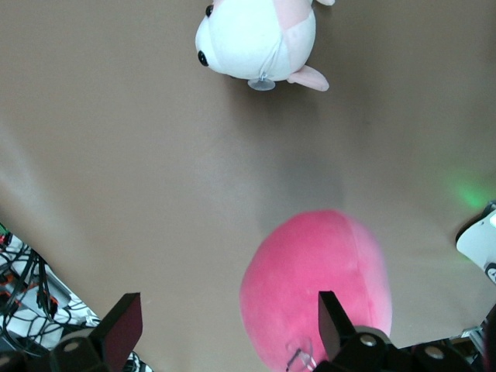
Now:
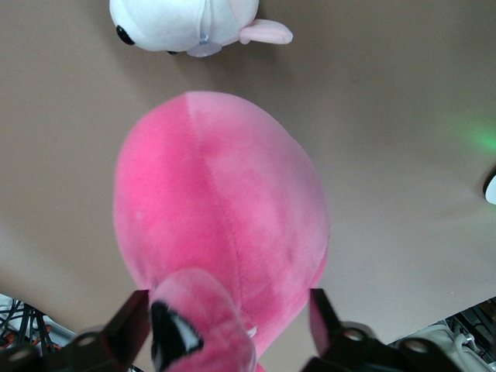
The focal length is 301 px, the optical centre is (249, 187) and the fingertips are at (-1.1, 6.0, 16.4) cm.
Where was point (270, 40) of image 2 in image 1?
[311, 86]
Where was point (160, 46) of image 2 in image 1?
[227, 72]
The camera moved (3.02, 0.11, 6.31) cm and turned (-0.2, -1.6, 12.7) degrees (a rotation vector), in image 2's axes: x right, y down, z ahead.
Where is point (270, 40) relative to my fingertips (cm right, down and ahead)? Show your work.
Same point in image 1: (311, 86)
Lens distortion: small
Without the rotation = (311, 86) rotated by (0.2, 1.6, -12.7) degrees = (296, 72)
Shift in y = 72 - 40 = 32 px
Pixels from centre = 72 - 187 = -115 px
Depth = (focal length * move down - pixels from centre * move ahead) / shift = (301 * 0.11 - (-115) * 6.31) / 32 = (33.11 - (-725.65)) / 32 = 758.76 / 32 = 23.7 cm
Right of the camera = (x - centre x) * depth / focal length = (270 - 249) * 23.7 / 301 = 1.7 cm
Down from the camera = (y - centre y) * depth / focal length = (40 - 187) * 23.7 / 301 = -11.6 cm
From the fingertips = (right, down, depth) - fingertips = (1.7, -11.6, 23.7) - (-1.1, 6.0, 16.4) = (2.8, -17.6, 7.3) cm
Between the fingers? no
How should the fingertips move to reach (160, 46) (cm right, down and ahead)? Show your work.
Same point in image 1: (227, 72)
Lens distortion: small
Without the rotation = (227, 72) rotated by (0.2, 1.6, -12.7) degrees = (211, 78)
Shift in x = 211 - 160 = 51 px
Pixels from centre = 211 - 249 = -38 px
Depth = (focal length * move right - pixels from centre * move ahead) / shift = (301 * 3.02 - (-38) * 6.31) / 51 = (909.02 - (-239.78)) / 51 = 1148.8 / 51 = 22.5 cm
Right of the camera: about -6.8 cm
Down from the camera: about -10.6 cm
From the fingertips = (right, down, depth) - fingertips = (-6.8, -10.6, 22.5) - (-1.1, 6.0, 16.4) = (-5.7, -16.6, 6.1) cm
Between the fingers? no
